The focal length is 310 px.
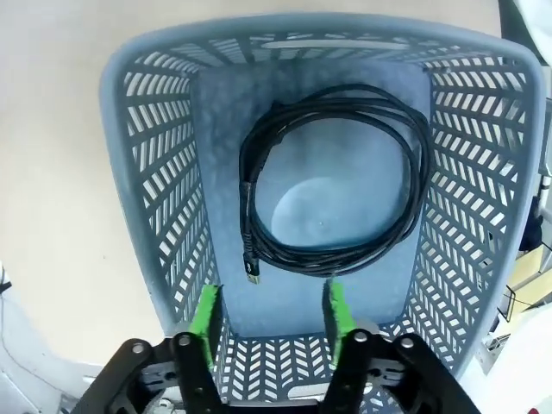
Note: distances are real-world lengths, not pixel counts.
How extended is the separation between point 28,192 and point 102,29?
18.3 cm

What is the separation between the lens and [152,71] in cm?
13.5

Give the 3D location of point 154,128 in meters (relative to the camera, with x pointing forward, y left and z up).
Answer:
(0.157, 0.065, 0.047)

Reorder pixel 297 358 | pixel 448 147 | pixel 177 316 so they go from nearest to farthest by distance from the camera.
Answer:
1. pixel 177 316
2. pixel 448 147
3. pixel 297 358

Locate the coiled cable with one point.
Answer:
[246,216]

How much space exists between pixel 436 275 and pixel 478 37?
212mm

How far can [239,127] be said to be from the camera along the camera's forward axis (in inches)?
9.42

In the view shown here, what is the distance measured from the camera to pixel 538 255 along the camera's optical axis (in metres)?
1.241

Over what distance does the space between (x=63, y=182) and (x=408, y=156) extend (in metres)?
0.321

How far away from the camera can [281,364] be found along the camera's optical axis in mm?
302

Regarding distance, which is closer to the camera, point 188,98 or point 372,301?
point 188,98

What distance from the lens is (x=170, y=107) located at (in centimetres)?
18.0

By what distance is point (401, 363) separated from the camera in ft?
0.286

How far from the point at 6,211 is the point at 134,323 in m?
0.206

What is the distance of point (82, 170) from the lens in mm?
251

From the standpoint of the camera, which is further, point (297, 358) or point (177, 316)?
point (297, 358)

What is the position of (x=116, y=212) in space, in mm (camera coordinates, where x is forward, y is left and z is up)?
(270, 151, 1)

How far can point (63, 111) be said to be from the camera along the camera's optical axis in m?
0.226
